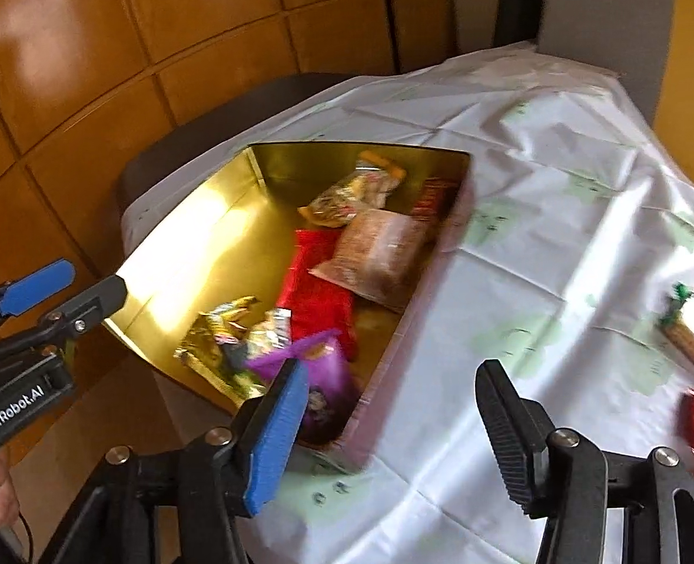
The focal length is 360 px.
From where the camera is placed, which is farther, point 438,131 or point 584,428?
point 438,131

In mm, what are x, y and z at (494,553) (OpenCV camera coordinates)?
(72, 145, 139)

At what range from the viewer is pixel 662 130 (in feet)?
1.851

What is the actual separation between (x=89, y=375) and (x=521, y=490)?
4.105 ft

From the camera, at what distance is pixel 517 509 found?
5.98 inches

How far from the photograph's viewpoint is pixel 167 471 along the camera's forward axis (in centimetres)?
7.0

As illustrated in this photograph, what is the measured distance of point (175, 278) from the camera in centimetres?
35.0

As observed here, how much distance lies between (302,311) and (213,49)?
2.713 feet

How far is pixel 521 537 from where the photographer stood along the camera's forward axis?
5.52 inches

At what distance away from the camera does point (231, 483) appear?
2.66 inches

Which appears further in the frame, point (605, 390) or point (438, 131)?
point (438, 131)

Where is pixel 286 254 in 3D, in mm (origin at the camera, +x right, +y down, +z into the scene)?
(-57, -26, 334)

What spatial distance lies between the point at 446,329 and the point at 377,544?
148mm

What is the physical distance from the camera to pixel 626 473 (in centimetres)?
5.6

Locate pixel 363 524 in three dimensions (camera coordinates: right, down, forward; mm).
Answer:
(5, 135, 168)

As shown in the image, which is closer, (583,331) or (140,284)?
(583,331)

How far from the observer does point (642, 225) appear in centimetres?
25.4

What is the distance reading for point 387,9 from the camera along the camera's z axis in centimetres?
95.4

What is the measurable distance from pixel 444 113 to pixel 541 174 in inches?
7.48

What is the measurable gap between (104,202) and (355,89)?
66.0 centimetres

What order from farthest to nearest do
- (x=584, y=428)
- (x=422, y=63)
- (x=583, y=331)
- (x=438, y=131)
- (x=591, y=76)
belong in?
(x=422, y=63) → (x=591, y=76) → (x=438, y=131) → (x=583, y=331) → (x=584, y=428)

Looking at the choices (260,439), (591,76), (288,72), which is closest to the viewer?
(260,439)

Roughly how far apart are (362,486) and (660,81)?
0.987 meters
